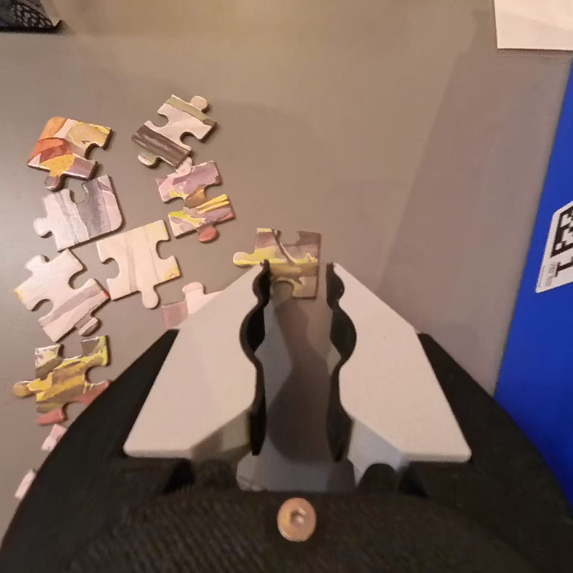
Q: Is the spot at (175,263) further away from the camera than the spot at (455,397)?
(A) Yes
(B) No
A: A
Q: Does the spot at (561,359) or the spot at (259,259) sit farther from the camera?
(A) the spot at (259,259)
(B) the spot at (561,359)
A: A
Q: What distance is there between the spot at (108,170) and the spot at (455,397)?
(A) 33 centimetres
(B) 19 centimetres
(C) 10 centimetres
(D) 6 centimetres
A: B
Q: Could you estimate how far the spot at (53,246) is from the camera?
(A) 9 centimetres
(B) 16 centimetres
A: B
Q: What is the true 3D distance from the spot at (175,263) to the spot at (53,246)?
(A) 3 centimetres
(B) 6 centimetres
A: B
